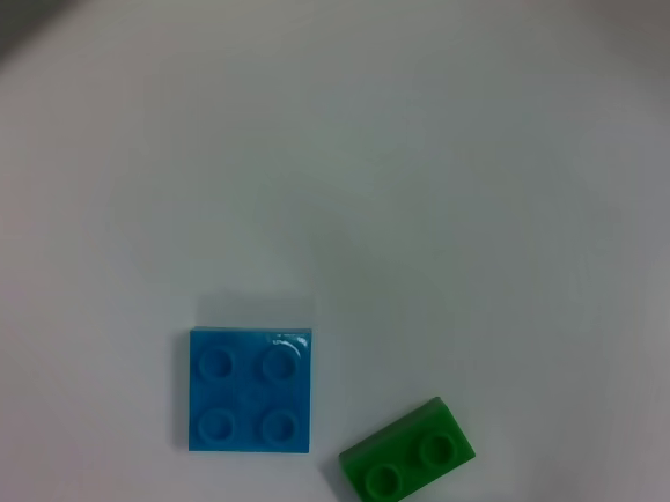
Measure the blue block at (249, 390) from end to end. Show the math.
Real span ≈ 3.2 cm
Edges: (249, 451), (250, 328)
Apparent span = √((250 − 249)² + (451 − 328)²) = 123 px
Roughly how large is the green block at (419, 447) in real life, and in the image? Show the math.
Real span ≈ 3.1 cm
Edges: (353, 487), (457, 425)
Apparent span = √((457 − 353)² + (487 − 425)²) = 121 px
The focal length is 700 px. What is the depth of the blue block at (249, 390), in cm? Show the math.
Distance = focal length × real span / apparent span = 700 × 3.2 / 123 = 18.2 cm
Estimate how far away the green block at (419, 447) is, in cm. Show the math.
Distance = focal length × real span / apparent span = 700 × 3.1 / 121 = 17.9 cm
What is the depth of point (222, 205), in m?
0.184
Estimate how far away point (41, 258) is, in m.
0.186
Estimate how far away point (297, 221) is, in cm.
18.4
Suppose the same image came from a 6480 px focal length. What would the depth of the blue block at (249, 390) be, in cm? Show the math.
Distance = focal length × real span / apparent span = 6480 × 3.2 / 123 = 168.6 cm
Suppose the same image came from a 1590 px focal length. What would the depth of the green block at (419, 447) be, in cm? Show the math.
Distance = focal length × real span / apparent span = 1590 × 3.1 / 121 = 40.7 cm
